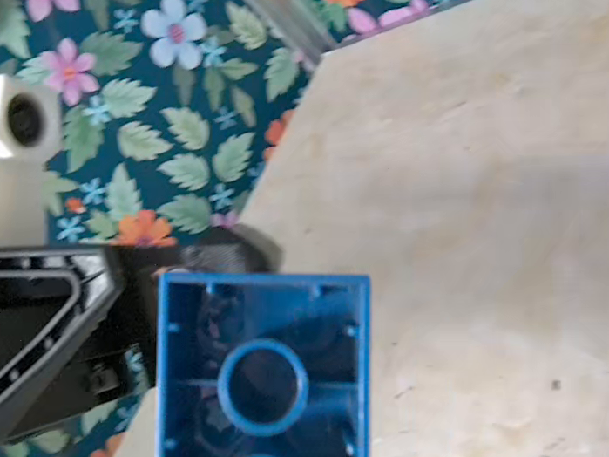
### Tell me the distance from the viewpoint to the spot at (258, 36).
Close to 0.87 m.

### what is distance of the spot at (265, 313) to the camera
Close to 0.10 m.

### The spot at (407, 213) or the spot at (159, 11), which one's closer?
It's the spot at (407, 213).

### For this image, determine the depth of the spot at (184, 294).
Close to 0.10 m.

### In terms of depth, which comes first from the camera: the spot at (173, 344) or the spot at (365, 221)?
The nearer one is the spot at (173, 344).

